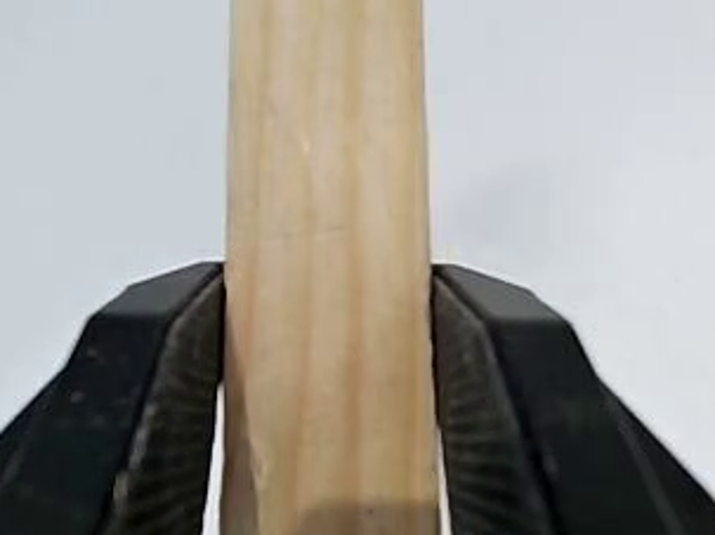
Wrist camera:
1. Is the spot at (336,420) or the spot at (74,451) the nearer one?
The spot at (74,451)
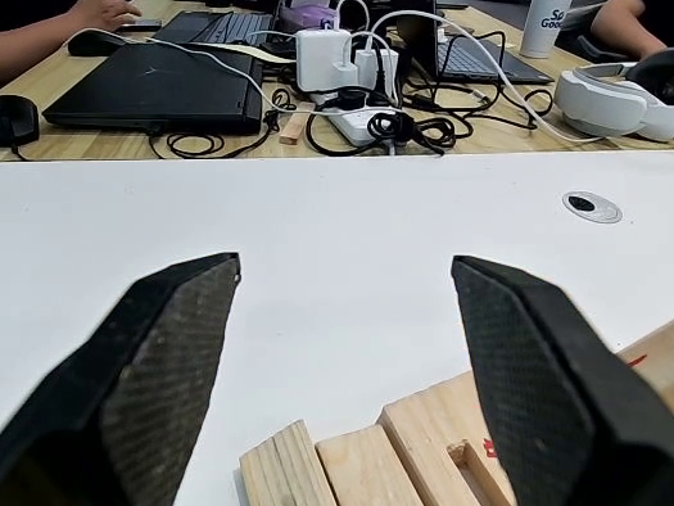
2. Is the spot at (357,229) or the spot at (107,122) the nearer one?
The spot at (357,229)
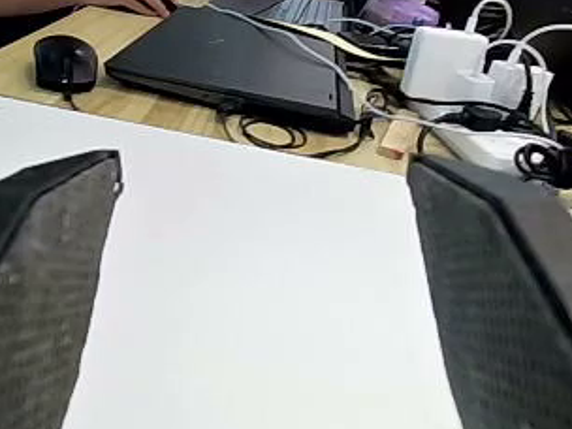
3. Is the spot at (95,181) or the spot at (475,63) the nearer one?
The spot at (95,181)
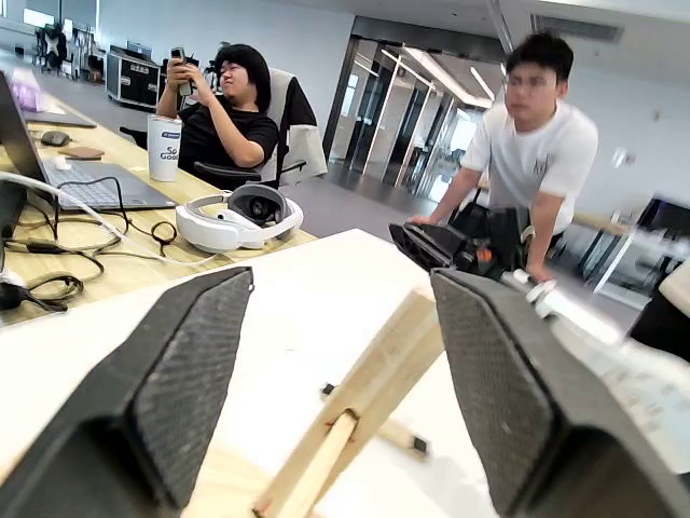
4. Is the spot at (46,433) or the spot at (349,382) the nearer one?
The spot at (46,433)
